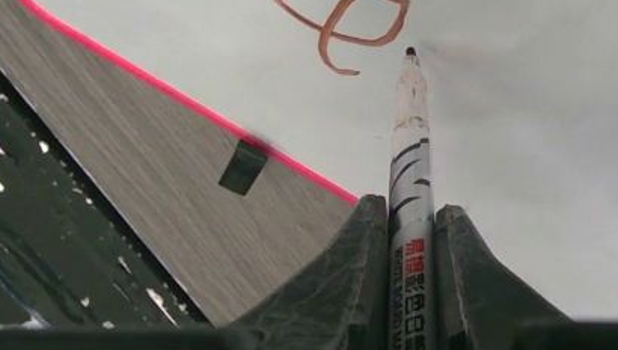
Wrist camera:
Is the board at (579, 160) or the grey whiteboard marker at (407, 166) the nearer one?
grey whiteboard marker
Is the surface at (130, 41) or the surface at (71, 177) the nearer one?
surface at (130, 41)
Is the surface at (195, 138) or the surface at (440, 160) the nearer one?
surface at (440, 160)
